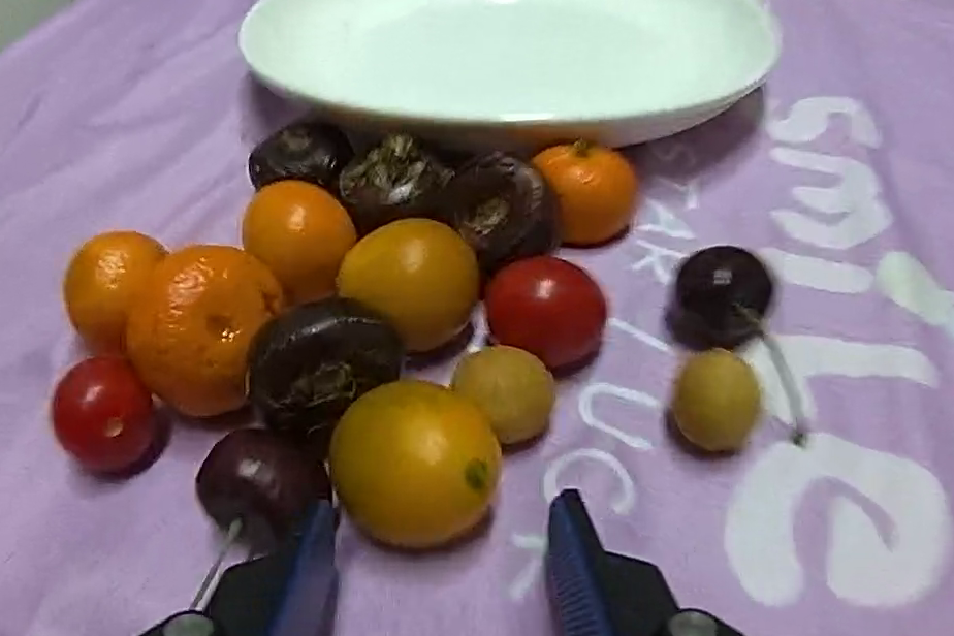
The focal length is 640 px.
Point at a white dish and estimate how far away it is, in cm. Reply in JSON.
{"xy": [476, 34], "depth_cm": 29.9}
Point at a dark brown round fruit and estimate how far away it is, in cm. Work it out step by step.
Position in the image: (326, 351)
Endpoints: (262, 419), (373, 311)
Span in pixels = sqrt((373 - 262)^2 + (419 - 311)^2) = 155 px
Real span ≈ 3.6 cm
Depth = focal length * real span / span in pixels = 640 * 3.6 / 155 = 14.9 cm
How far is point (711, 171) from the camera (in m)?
0.225
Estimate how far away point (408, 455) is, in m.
0.127
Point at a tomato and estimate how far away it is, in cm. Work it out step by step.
Position in the image: (544, 305)
Endpoints: (490, 281), (601, 336)
Span in pixels = sqrt((601 - 490)^2 + (336 - 281)^2) = 124 px
Real span ≈ 3.3 cm
Depth = focal length * real span / span in pixels = 640 * 3.3 / 124 = 17.0 cm
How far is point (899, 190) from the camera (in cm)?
20.8
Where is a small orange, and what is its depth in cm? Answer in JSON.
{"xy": [200, 310], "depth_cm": 15.1}
